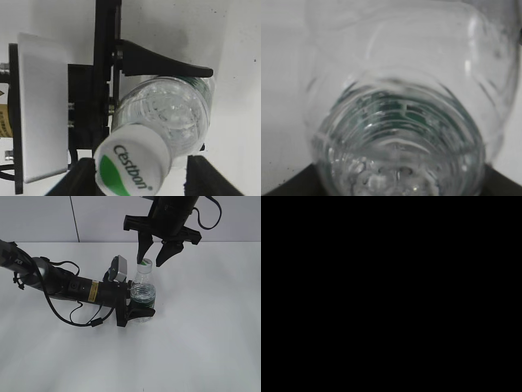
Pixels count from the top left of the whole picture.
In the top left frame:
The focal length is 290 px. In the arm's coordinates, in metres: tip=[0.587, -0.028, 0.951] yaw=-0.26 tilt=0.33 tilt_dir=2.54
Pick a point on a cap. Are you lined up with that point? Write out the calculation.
Cap: at (132, 170)
Where the gripper would land: (141, 177)
Offset right in the picture ≈ -0.003 m
Offset up in the picture ≈ 0.007 m
Picture right, in the arm's axes = (cos(yaw), sin(yaw)) = (cos(-0.26), sin(-0.26)) = (0.966, -0.257)
Picture up, in the arm's axes = (-sin(yaw), cos(yaw)) = (0.257, 0.966)
Move = offset right * picture right + offset up * picture up = -0.003 * (0.966, -0.257) + 0.007 * (0.257, 0.966) = (-0.001, 0.008) m
Goal = tip + move = (0.587, -0.028) + (-0.001, 0.008) = (0.586, -0.020) m
Length of the move = sqrt((-0.001)^2 + 0.008^2) = 0.008 m
Lined up (within 0.02 m)? 0.008 < 0.02, so yes
